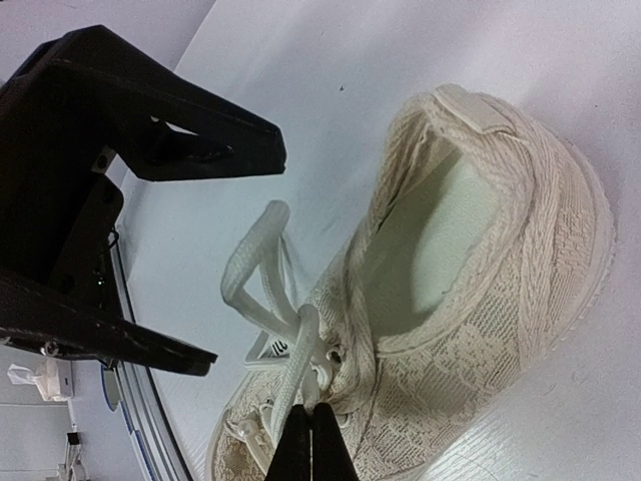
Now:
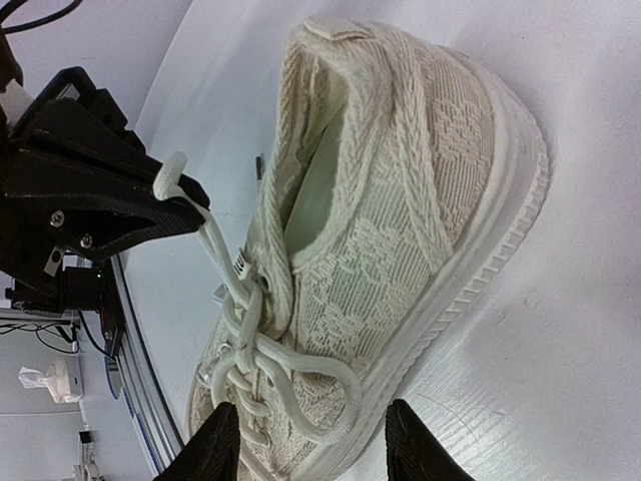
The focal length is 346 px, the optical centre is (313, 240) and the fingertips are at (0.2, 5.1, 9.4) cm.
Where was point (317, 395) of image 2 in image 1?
[381, 474]
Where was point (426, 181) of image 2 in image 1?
[540, 297]
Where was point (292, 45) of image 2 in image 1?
[411, 115]
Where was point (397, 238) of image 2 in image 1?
[500, 348]
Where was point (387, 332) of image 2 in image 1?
[465, 426]
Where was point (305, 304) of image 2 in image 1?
[388, 390]
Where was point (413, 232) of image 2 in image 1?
[516, 343]
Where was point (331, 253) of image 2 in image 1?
[426, 350]
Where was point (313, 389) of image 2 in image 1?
[378, 468]
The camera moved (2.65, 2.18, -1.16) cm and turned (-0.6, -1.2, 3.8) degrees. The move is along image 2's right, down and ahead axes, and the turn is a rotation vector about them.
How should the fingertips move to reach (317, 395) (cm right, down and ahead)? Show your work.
In image 1: (381, 474)
Lens distortion: too large to triangulate
Depth by eye: about 10.2 cm
Right of the camera: about 0.1 cm
Down from the camera: about 4.9 cm
From the fingertips = (right, down, depth) - fingertips = (0.1, 4.9, 10.2) - (0.2, 5.1, 9.4) = (-0.1, -0.2, 0.8) cm
Would the fingertips close on that exact spot? maybe
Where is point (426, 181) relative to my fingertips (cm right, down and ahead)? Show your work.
In image 1: (540, 297)
Lens distortion: too large to triangulate
Depth by eye: about 7.5 cm
Right of the camera = (x - centre x) * depth / focal length = (426 - 313) * 7.5 / 346 = 2.4 cm
Down from the camera = (y - centre y) * depth / focal length = (181 - 240) * 7.5 / 346 = -1.3 cm
From the fingertips = (right, down, depth) - fingertips = (2.4, -1.3, 7.5) - (0.2, 5.1, 9.4) = (2.2, -6.4, -1.9) cm
Would the fingertips close on that exact spot? no
